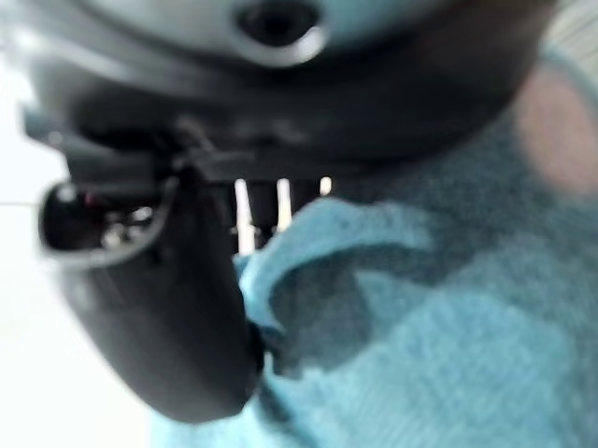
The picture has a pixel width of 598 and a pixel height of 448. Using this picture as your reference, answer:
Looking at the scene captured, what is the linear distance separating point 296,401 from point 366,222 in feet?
0.181

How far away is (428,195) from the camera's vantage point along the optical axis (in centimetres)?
6.8

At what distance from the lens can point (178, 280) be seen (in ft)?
0.202

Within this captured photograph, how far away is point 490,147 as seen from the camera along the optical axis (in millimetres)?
66

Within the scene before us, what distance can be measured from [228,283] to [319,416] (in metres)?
0.045

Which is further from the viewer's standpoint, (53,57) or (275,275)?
(275,275)

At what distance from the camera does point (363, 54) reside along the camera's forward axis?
0.143 ft

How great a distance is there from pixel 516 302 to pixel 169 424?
4.56 inches

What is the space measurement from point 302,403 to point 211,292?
0.043 m

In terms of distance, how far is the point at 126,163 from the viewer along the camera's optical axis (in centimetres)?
6.0

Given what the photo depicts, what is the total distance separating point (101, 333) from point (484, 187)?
3.65 inches

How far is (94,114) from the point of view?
51 mm

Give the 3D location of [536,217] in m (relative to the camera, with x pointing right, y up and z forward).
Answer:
(0.055, 0.004, 0.065)

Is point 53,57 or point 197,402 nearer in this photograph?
point 53,57

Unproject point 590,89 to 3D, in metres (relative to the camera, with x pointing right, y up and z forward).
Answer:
(0.069, 0.034, 0.065)

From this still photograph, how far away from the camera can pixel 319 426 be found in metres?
0.079

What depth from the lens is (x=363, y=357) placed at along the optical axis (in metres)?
0.072

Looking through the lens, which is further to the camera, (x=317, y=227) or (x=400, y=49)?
(x=317, y=227)

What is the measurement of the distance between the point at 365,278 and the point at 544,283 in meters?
0.038

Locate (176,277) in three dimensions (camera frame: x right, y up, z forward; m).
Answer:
(-0.026, -0.010, 0.061)

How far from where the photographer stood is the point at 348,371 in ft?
0.243
